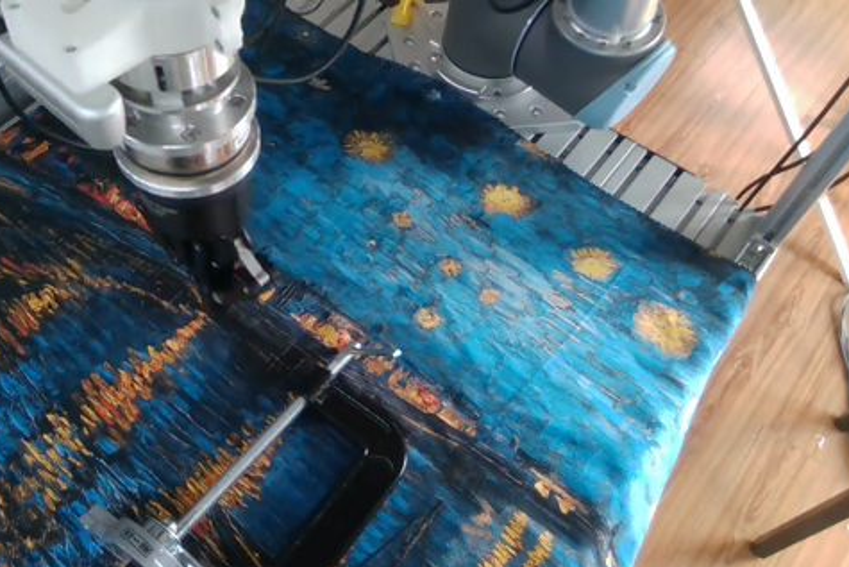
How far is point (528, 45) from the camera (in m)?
0.904
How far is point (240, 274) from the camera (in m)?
0.564
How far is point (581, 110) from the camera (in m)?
0.898
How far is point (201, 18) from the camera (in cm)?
40.6
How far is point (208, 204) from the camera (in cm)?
50.6
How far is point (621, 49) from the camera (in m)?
0.828
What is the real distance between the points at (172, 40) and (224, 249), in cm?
16.5
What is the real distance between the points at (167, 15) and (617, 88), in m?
0.607
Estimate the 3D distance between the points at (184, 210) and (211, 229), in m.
0.025
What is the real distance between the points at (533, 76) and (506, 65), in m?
0.040
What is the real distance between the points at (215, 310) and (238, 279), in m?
0.084
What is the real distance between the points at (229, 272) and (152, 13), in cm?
24.3
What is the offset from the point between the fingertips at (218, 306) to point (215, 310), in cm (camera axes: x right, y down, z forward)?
-0.1, 0.3, -1.5
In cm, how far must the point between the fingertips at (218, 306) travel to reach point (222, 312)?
2.0
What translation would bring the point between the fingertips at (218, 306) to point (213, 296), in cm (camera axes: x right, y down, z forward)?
-0.1, -0.8, -2.9
